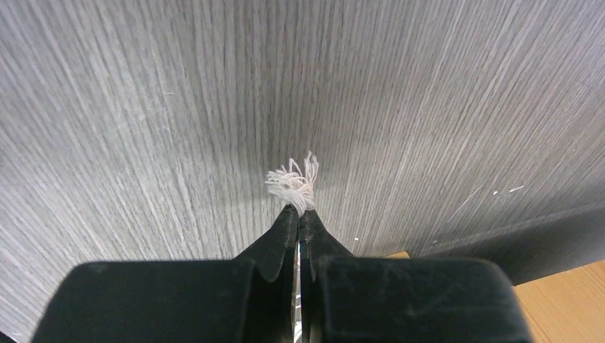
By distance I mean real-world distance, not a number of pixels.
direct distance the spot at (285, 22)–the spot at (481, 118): 11.6 cm
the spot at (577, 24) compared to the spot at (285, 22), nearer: the spot at (285, 22)
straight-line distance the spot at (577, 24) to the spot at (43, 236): 25.9 cm
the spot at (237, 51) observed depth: 10.8 cm
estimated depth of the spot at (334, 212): 18.2 cm
